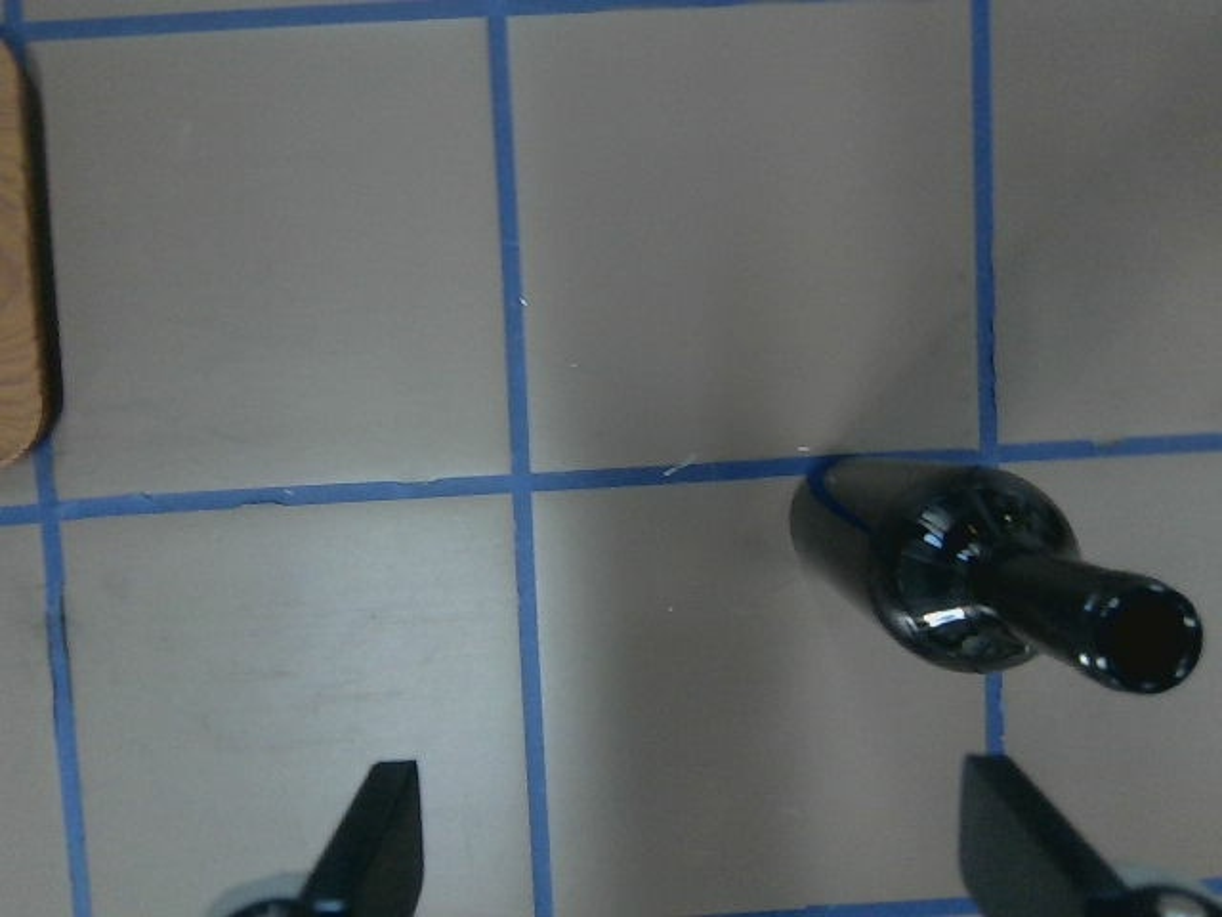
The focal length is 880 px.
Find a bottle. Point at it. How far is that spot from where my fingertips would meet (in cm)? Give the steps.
Where the fingertips would meet: pixel (684, 778), depth ≈ 16.0 cm
Bottle: pixel (961, 553), depth ≈ 28.9 cm
Ahead = object depth − fingertip depth = 28.9 − 16.0 = 12.9 cm
Right of the fingertips ≈ 10.0 cm
Down from the fingertips ≈ -2.7 cm
Total distance = √(ahead² + right² + down²) = √(12.9² + 10.0² + (-2.7)²) = 16.5 cm
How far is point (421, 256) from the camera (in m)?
0.447
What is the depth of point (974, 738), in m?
0.464
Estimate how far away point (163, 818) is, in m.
0.460
